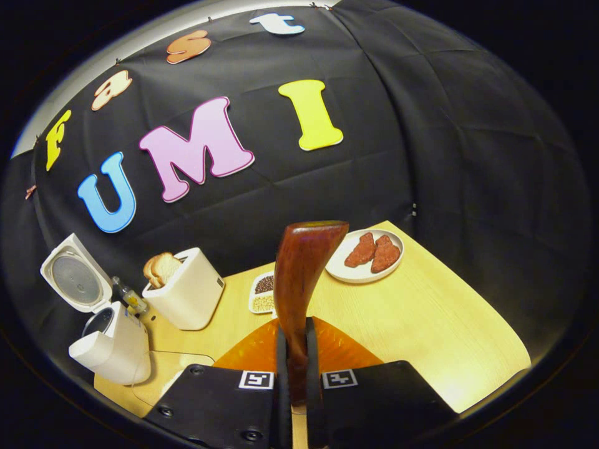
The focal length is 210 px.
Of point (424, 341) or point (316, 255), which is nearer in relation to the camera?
point (316, 255)

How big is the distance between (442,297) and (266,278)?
1.383 ft

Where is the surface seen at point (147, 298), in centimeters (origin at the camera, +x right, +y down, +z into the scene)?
(-35.6, 19.4, 33.8)

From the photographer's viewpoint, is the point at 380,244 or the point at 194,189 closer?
the point at 380,244

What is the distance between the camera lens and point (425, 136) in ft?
1.82

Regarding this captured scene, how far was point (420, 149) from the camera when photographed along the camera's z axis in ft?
1.98

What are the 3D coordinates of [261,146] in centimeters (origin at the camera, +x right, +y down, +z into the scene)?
(-11.6, -27.9, 57.7)

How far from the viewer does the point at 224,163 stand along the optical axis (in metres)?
0.57

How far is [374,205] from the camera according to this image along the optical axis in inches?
28.14

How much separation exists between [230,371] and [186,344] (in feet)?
1.51

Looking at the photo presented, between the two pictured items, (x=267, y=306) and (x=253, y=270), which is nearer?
(x=267, y=306)

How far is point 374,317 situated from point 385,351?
8.0 cm

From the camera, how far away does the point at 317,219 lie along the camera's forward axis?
693 millimetres

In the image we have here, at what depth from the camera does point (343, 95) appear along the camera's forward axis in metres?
0.55

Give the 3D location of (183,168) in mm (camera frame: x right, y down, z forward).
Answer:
(-377, -213, 555)

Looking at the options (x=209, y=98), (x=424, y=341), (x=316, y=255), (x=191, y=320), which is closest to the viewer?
(x=316, y=255)

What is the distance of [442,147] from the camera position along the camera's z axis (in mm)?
518

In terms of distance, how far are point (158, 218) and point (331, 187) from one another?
2.067 feet

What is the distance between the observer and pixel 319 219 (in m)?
0.69

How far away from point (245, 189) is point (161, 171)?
313 millimetres

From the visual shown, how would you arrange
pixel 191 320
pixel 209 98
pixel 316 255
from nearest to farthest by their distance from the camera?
pixel 316 255 < pixel 191 320 < pixel 209 98

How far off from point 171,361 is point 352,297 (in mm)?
464

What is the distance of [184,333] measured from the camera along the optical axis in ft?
1.27
